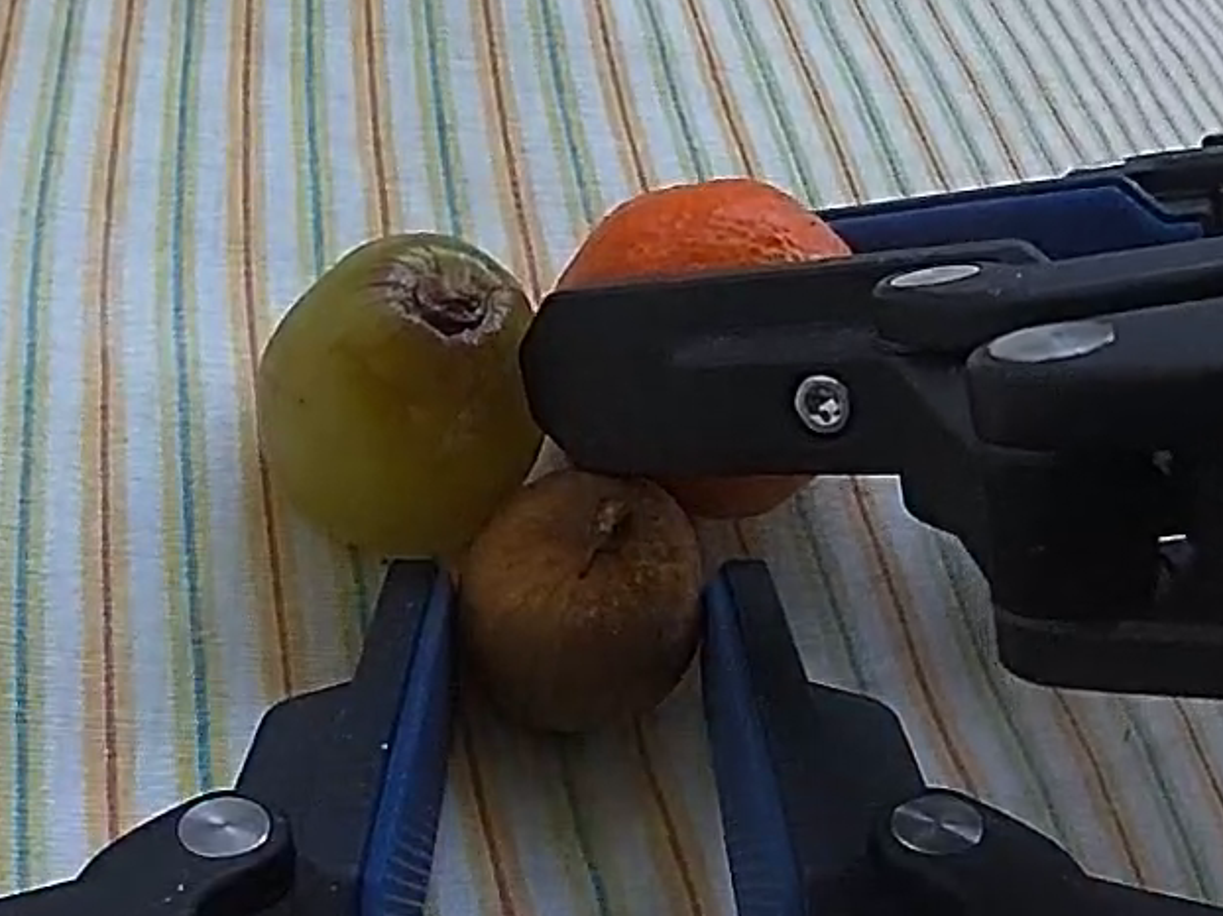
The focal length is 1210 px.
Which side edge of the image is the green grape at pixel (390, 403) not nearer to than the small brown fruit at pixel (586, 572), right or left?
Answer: right
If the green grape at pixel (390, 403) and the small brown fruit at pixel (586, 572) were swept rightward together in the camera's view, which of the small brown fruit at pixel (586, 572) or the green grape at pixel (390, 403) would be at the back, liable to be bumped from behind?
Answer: the green grape
